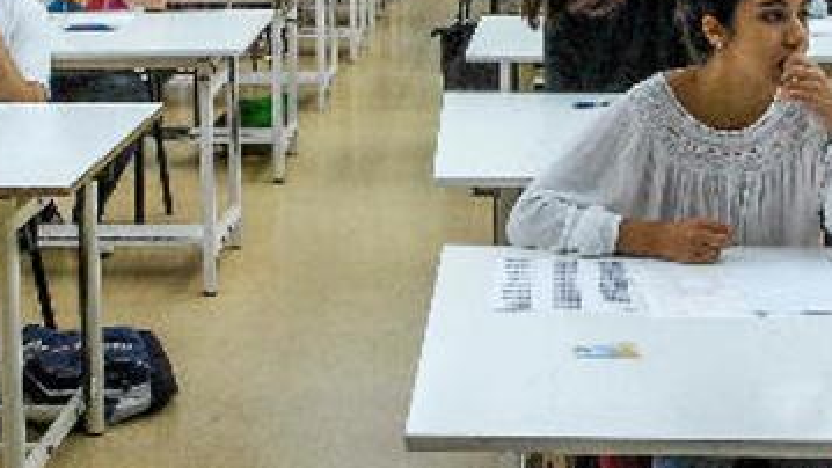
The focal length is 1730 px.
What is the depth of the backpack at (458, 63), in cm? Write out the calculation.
Endpoints: (465, 19), (465, 91)
Actual span ≈ 28.1 cm
Apparent span = 91 - 19 = 72 px
Distance = focal length × actual span / apparent span = 1730 × 28.1 / 72 = 675.2 cm
